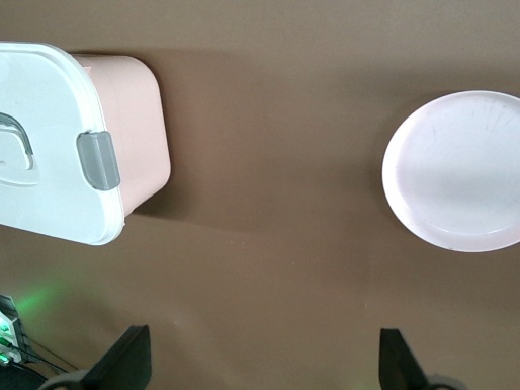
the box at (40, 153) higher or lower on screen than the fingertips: higher
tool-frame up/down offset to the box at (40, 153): up: 2.9 inches
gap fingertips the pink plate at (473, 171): 13.7 inches
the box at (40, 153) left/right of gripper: left
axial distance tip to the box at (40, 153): 11.8 inches
